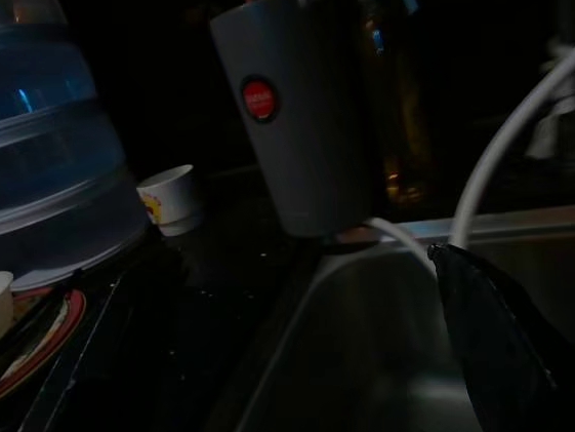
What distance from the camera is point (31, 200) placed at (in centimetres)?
52.7

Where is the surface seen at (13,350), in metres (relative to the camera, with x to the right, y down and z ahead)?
(-0.251, 0.123, 0.373)

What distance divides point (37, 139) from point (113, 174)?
4.15 inches

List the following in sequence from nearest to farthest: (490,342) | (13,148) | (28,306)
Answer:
(490,342) < (28,306) < (13,148)

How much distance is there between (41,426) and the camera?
60 mm

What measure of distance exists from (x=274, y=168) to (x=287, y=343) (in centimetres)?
17.5

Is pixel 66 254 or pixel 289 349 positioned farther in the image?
pixel 66 254

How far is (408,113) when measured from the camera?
1.393 ft

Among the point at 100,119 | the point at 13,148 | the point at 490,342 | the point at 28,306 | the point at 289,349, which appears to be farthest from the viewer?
the point at 100,119

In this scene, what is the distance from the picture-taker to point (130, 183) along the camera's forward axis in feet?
2.026

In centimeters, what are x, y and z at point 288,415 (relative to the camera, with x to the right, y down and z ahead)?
(0.1, 16.6, 35.0)

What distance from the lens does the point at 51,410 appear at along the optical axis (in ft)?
0.199

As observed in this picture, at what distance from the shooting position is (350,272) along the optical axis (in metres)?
0.449

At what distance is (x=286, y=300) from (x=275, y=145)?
0.154 m

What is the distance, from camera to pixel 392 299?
17.78 inches

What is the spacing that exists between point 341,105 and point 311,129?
0.040m

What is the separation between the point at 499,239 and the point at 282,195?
0.222 metres

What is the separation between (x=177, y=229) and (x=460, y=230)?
40.9 cm

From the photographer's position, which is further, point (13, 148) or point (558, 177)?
point (13, 148)

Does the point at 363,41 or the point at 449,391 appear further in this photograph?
the point at 449,391

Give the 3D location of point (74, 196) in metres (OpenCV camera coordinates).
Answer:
(-0.283, -0.026, 0.535)

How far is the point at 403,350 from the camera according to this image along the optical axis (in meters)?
0.473

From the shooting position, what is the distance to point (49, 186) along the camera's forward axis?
1.746 ft
